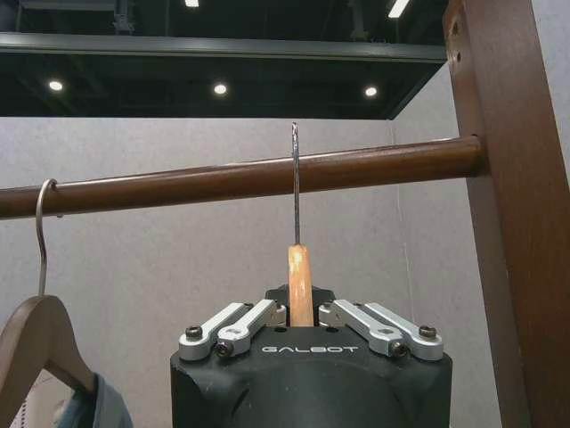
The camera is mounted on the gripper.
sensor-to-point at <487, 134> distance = 0.20m
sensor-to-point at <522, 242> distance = 0.19m
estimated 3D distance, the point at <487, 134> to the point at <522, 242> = 0.06m
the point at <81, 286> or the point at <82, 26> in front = the point at <81, 286>
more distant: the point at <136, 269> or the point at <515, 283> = the point at <136, 269>
